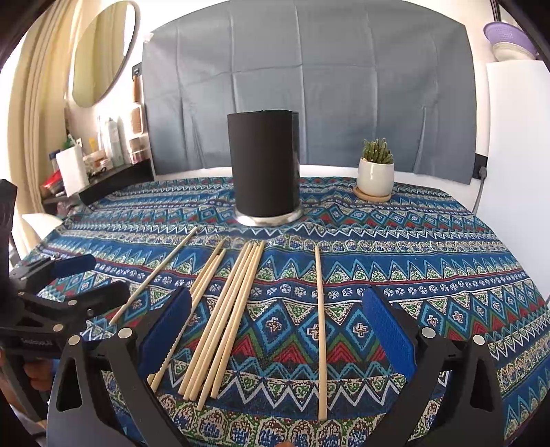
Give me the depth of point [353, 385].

108 mm

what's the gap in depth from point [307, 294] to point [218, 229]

119 mm

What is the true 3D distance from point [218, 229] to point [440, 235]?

350 mm

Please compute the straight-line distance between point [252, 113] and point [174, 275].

220 mm

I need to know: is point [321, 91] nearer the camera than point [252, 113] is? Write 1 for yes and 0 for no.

0

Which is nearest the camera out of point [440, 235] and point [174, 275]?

point [174, 275]

